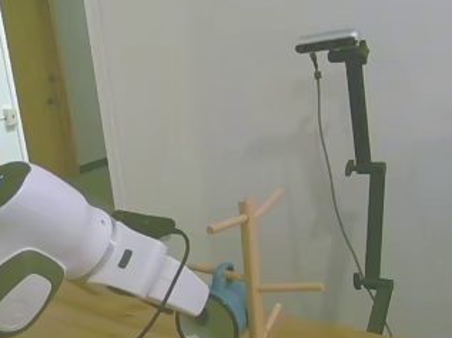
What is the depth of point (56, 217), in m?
0.55
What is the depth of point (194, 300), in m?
0.62
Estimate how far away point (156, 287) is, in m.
0.60
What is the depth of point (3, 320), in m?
0.55
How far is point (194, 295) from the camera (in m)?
0.62
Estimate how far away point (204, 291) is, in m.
0.63
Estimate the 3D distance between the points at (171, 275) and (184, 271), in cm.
1.7
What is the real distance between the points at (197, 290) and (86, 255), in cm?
13.1
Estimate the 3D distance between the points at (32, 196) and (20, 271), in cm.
7.4
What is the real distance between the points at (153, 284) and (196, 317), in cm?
14.2
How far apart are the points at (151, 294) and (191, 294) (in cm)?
4.9
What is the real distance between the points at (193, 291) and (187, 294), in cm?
0.9
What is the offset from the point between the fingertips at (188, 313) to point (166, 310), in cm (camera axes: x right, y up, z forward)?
-3.1, 0.2, 1.1
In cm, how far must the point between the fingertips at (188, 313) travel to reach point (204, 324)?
3.8
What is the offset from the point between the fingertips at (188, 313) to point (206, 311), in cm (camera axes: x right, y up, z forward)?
2.0, 0.9, -3.6
